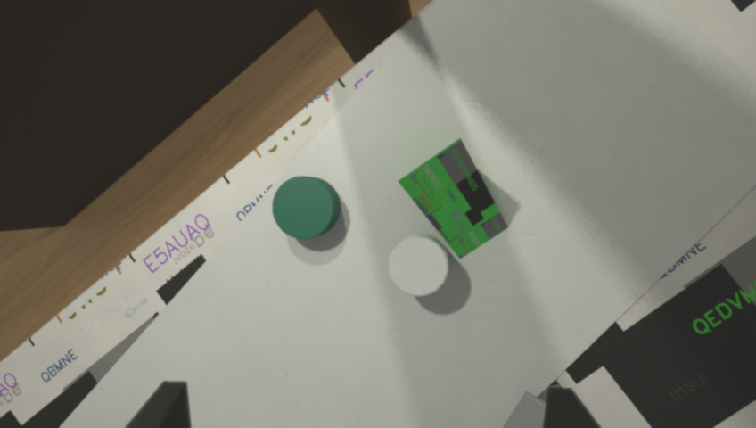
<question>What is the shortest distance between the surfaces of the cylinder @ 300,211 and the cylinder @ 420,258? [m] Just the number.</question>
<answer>0.05</answer>
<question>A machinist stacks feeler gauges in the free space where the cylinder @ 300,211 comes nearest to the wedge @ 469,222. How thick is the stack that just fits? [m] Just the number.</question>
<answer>0.06</answer>
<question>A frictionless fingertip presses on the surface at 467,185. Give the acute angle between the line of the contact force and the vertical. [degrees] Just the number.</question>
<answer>55</answer>
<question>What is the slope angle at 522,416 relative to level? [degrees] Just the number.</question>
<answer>1</answer>
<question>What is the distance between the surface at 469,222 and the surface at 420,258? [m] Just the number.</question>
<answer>0.04</answer>
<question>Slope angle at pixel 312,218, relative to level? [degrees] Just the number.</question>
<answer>0</answer>
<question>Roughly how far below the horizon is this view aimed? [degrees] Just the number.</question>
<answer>82</answer>
